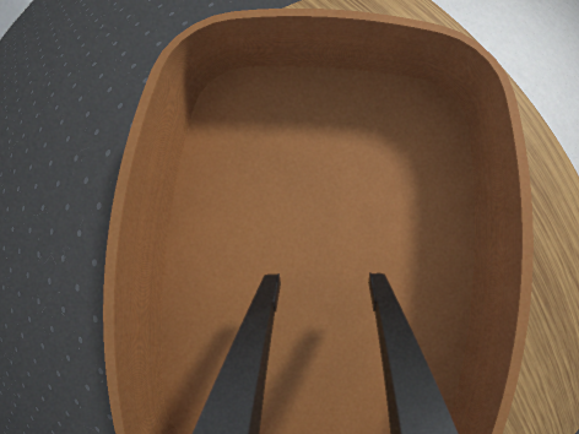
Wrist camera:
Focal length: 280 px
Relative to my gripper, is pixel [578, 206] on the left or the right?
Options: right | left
right
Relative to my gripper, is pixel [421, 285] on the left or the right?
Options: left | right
right
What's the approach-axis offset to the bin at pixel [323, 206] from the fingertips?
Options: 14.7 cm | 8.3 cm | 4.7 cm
4.7 cm
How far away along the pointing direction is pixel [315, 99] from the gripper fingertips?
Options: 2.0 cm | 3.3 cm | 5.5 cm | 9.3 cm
9.3 cm
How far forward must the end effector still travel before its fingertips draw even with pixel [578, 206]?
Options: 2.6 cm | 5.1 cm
5.1 cm
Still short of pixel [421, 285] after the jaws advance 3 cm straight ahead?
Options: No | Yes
No
